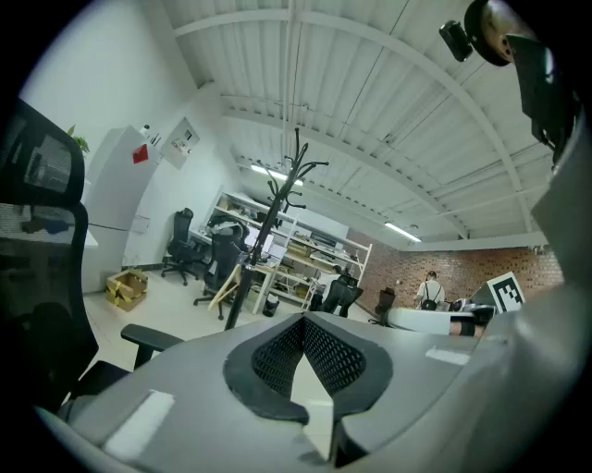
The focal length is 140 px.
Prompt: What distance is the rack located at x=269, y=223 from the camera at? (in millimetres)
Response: 672mm

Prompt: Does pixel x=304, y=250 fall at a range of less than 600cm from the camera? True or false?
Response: True

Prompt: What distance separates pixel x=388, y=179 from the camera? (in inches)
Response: 80.5in

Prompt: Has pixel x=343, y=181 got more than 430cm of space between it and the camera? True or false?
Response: False

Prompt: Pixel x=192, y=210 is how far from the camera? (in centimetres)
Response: 218.1cm

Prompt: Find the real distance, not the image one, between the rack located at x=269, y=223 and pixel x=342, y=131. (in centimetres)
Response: 183.6cm

